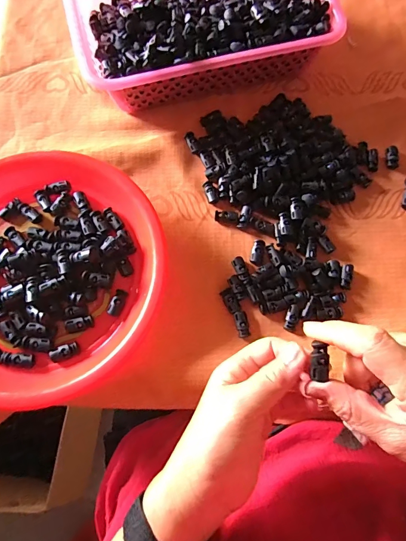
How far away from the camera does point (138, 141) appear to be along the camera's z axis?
1.425ft

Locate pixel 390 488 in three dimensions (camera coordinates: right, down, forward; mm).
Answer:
(154, 178, 301)

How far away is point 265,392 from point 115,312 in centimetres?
18.0

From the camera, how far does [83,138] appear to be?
44.4 centimetres

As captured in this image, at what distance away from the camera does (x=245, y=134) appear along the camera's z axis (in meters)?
0.430

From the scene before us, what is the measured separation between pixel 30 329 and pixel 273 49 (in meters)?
0.398

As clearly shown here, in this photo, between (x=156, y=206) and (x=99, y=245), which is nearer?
(x=99, y=245)

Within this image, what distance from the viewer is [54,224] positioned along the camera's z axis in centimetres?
38.4

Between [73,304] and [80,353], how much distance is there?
0.048m

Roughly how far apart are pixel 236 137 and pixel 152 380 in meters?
0.295

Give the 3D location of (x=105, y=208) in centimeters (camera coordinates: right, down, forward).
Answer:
(-10.7, -6.8, 39.1)

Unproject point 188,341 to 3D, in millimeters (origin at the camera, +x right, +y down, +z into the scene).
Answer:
(-15, 71, 366)

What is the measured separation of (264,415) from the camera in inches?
9.73

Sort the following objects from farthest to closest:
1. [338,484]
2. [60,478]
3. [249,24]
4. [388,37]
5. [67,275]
[60,478] → [388,37] → [249,24] → [67,275] → [338,484]

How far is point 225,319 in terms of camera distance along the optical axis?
0.380 meters

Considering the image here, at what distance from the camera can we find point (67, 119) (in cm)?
45.4

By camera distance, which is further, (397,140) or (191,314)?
(397,140)

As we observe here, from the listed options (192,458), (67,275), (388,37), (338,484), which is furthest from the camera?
(388,37)

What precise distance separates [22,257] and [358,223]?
0.371m

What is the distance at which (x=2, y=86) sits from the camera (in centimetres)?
46.3

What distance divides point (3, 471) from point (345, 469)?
2.342 ft

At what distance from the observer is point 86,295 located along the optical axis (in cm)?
36.0
